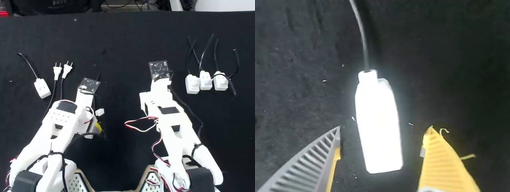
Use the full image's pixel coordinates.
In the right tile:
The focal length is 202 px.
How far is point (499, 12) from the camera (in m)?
0.116
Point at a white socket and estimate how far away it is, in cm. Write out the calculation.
Position in the image: (377, 129)
Edge pixels: (369, 71), (386, 171)
Span in pixels = sqrt((386 - 369)**2 + (171 - 71)**2) = 101 px
Physical span ~ 6.3 cm
Depth = focal length * physical span / span in pixels = 202 * 6.3 / 101 = 12.6 cm
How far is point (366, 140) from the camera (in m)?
0.120
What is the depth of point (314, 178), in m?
0.087
